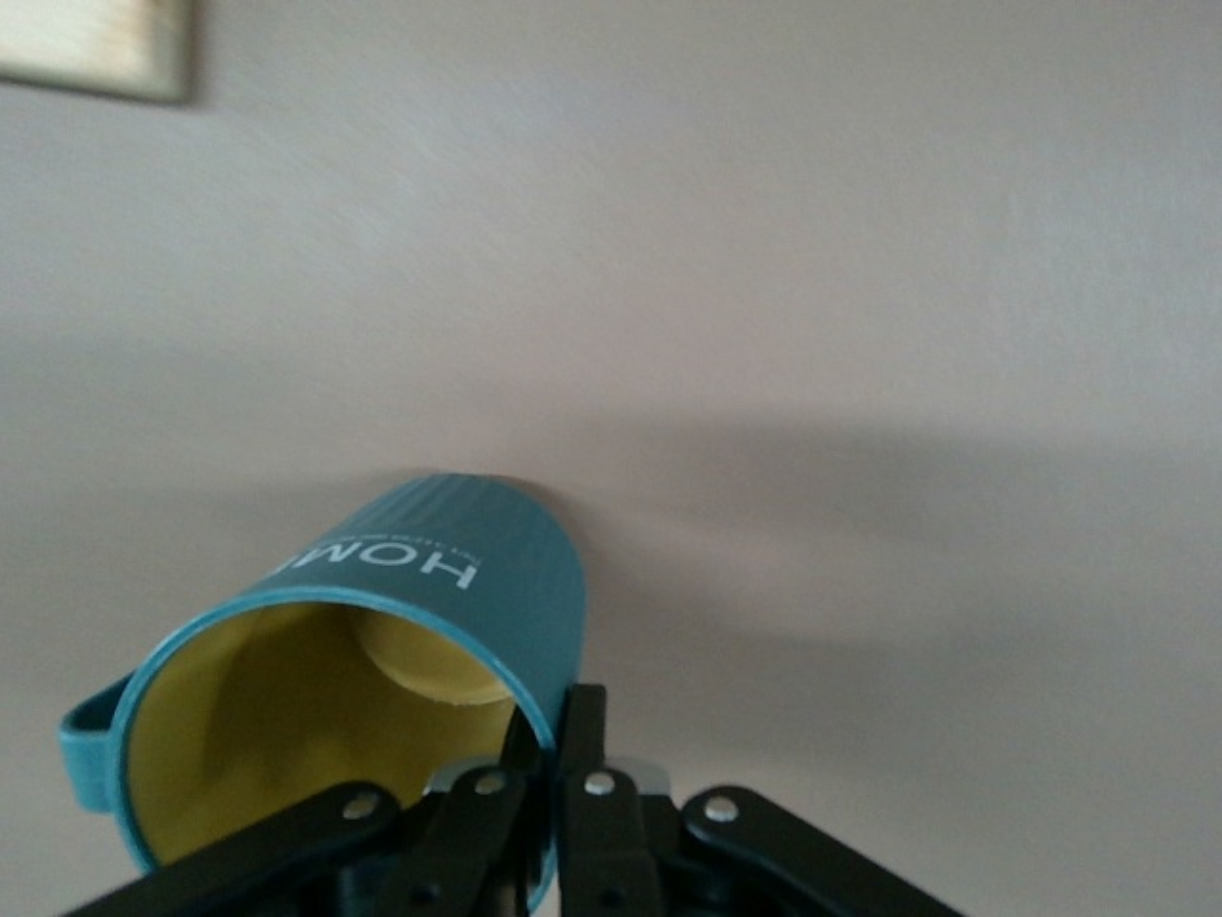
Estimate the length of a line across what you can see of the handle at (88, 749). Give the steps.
Real size ~ 2.3 cm
Edge pixels: (80, 805), (96, 694)
Apparent size = sqrt((96 - 80)**2 + (805 - 694)**2) = 112 px
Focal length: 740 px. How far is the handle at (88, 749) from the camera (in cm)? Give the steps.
Distance = focal length * real size / apparent size = 740 * 2.3 / 112 = 15.2 cm
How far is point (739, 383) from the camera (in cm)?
22.4
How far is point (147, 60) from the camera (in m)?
0.196
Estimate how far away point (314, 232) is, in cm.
21.6
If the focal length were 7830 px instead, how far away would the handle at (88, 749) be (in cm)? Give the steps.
Distance = focal length * real size / apparent size = 7830 * 2.3 / 112 = 160.8 cm
